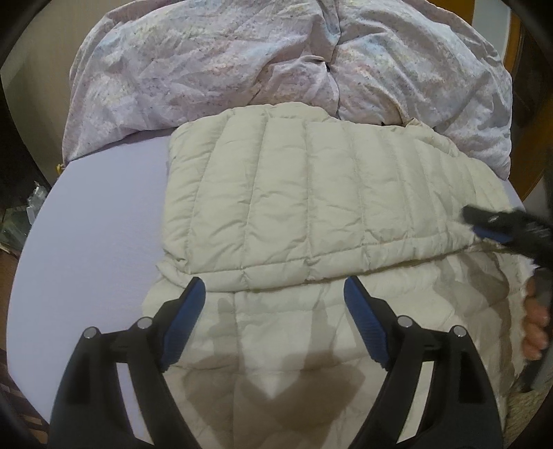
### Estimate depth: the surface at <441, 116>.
11.0 in

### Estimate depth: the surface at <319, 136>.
8.4 in

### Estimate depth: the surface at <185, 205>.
7.0 in

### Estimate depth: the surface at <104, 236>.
8.0 in

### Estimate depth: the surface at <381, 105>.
11.1 in

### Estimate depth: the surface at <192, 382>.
4.4 in

